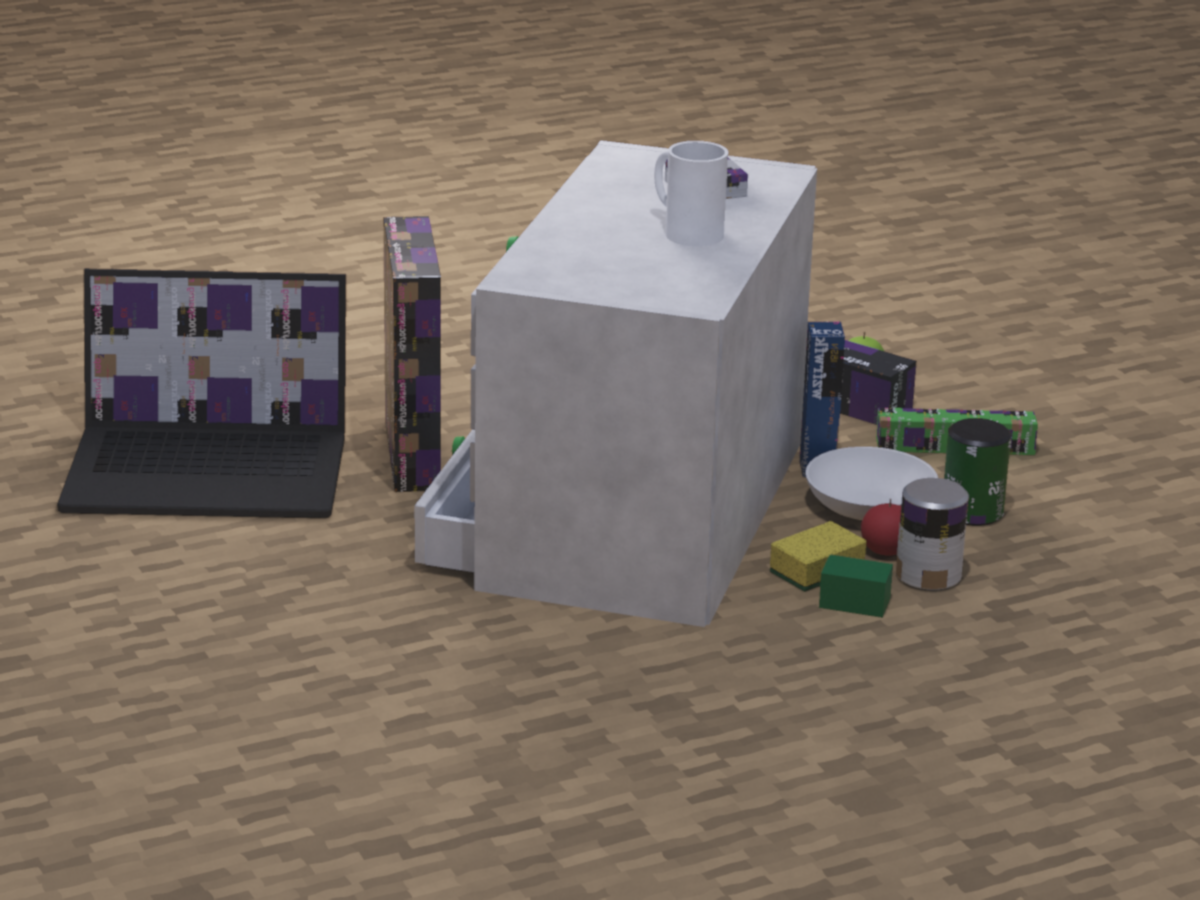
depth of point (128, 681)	2.98m
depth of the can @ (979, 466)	3.31m
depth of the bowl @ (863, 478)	3.43m
